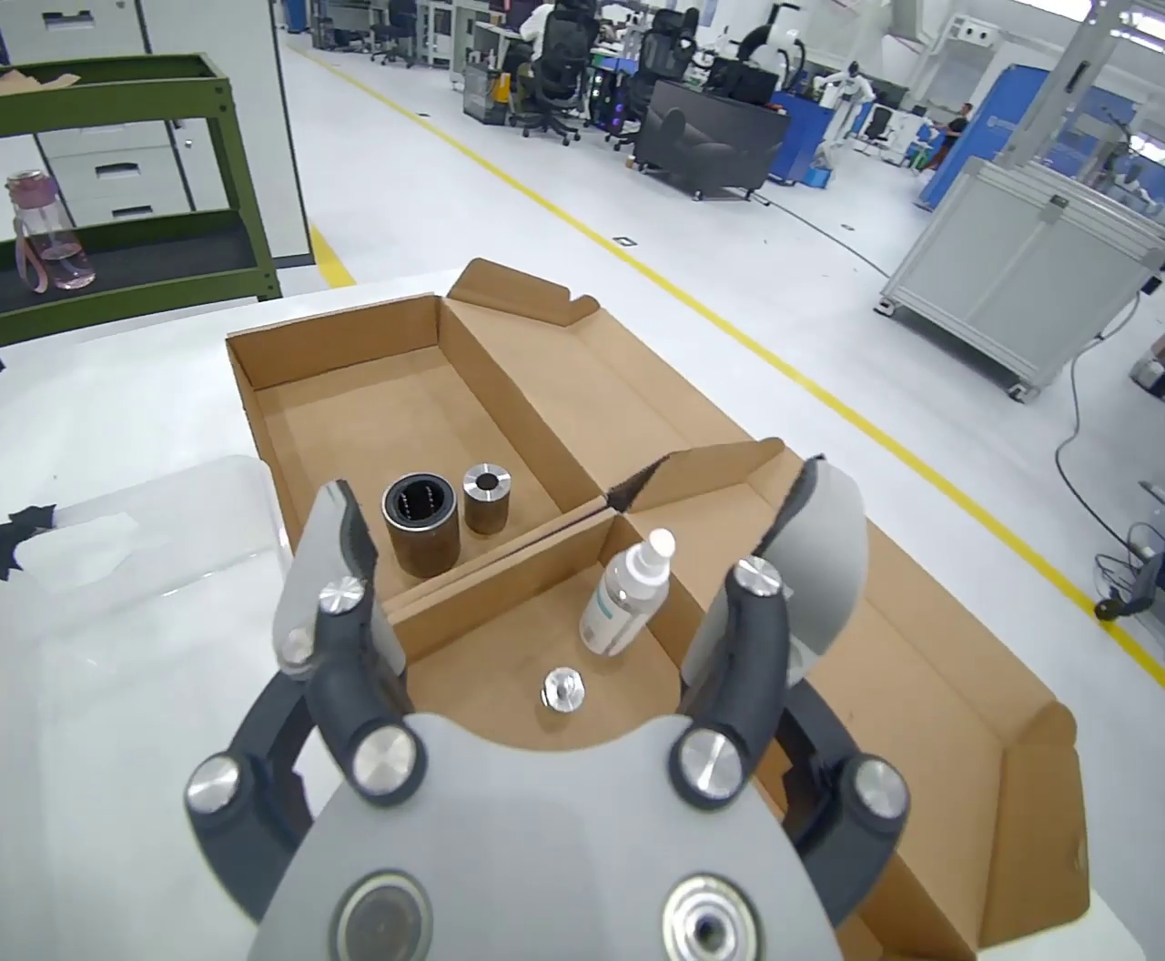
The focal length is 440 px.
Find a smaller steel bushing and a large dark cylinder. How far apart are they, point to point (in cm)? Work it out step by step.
Smaller steel bushing: at (486, 499), depth ≈ 34.8 cm
Large dark cylinder: at (421, 526), depth ≈ 29.7 cm
Difference across the image ≈ 3.8 cm
Depth difference = 34.8 - 29.7 = 5.1 cm
Total distance = sqrt(difference across the image^2 + depth difference^2) = sqrt(3.8^2 + 5.1^2) = 6.4 cm
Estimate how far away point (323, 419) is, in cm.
43.3
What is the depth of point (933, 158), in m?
5.525
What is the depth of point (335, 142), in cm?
279.1
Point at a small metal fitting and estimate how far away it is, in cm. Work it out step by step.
Location: (562, 689)
Edges: (542, 684), (584, 695)
Apparent size = sqrt((584 - 542)^2 + (695 - 684)^2) = 43 px
True size ≈ 2.9 cm
Distance from the camera = focal length * true size / apparent size = 440 * 2.9 / 43 = 29.7 cm
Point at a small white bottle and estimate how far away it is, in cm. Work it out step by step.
Location: (626, 594)
Edges: (601, 577), (660, 606)
Apparent size = sqrt((660 - 601)^2 + (606 - 577)^2) = 66 px
True size ≈ 4.0 cm
Distance from the camera = focal length * true size / apparent size = 440 * 4.0 / 66 = 26.7 cm
